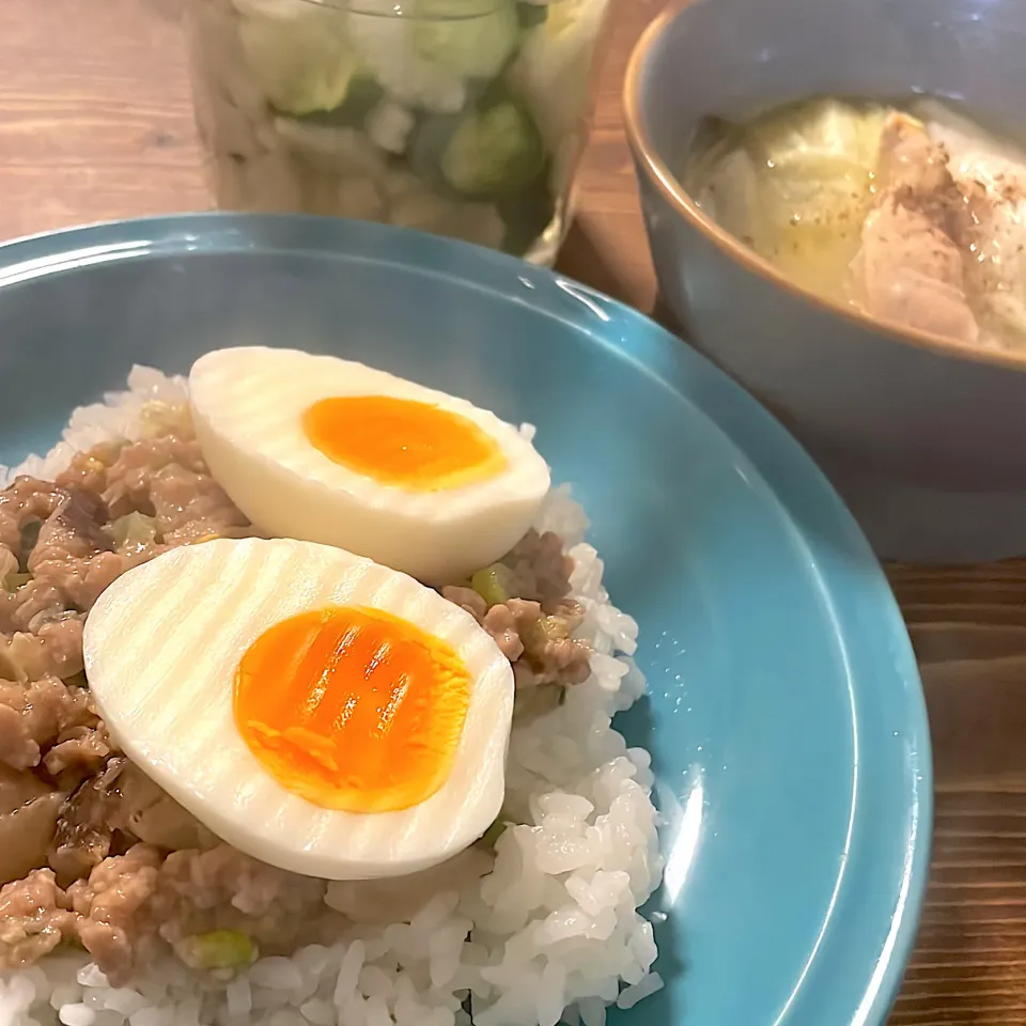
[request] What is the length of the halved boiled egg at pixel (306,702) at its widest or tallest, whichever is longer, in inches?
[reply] Around 2.2 in.
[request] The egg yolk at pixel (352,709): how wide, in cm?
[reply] Around 2.9 cm.
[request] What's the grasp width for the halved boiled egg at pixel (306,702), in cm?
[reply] Around 4.0 cm.
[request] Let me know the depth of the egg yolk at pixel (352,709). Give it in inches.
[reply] Around 8.3 in.
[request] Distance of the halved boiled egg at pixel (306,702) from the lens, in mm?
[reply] Around 211 mm.
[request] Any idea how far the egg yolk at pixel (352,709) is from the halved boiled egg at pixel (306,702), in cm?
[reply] Around 0.6 cm.
